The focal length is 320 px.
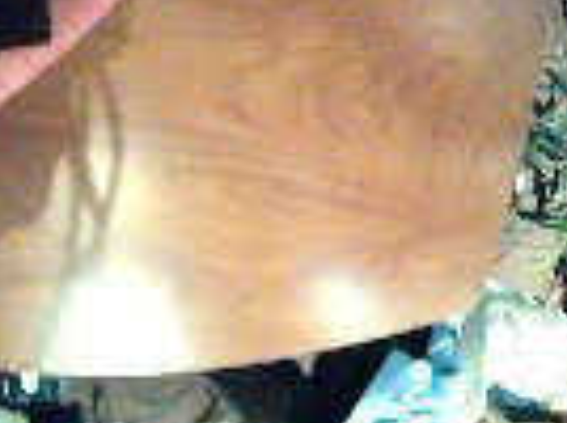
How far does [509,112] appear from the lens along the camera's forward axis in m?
0.317

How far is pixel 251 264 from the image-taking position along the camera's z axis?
0.187 metres

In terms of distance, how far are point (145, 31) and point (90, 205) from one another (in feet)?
0.256

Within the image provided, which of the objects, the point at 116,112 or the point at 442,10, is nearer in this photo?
the point at 116,112

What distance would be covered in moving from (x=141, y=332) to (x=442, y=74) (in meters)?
0.284

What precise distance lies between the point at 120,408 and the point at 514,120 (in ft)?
4.281

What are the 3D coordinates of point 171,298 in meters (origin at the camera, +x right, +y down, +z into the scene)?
(-0.060, 0.045, 0.166)

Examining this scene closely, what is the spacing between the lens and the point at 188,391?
106.8 centimetres

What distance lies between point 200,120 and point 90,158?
0.173 ft

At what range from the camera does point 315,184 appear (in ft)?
0.640

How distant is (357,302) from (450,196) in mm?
143

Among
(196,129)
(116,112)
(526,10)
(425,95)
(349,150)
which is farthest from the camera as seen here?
(526,10)

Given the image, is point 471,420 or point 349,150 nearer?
point 349,150

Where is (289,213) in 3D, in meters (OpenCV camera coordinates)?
(0.003, 0.001, 0.192)

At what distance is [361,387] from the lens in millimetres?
549

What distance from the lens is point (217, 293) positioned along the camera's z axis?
180 millimetres

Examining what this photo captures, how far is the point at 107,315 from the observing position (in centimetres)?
15.0

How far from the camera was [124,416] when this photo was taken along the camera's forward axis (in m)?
0.948

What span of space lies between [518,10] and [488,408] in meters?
0.924

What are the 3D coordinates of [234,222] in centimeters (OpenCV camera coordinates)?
(-2.6, 0.6, 17.5)

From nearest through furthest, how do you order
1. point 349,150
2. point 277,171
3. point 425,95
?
point 277,171 → point 349,150 → point 425,95

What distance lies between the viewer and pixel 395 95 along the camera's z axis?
210mm
